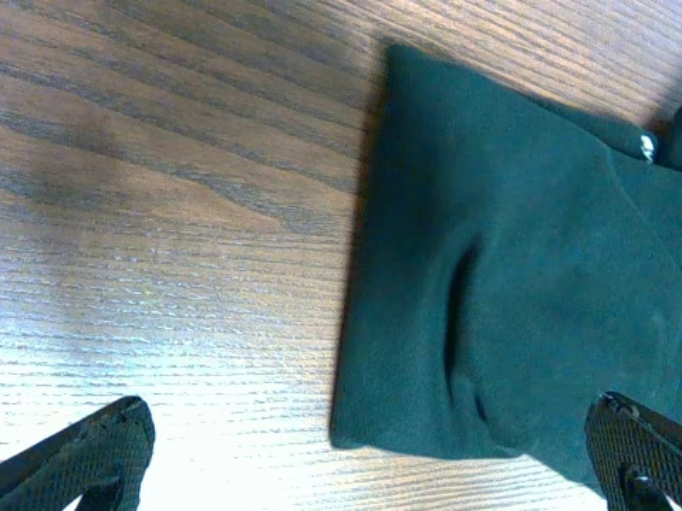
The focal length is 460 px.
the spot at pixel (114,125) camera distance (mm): 161
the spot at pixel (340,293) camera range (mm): 197
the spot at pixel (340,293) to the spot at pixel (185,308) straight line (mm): 62
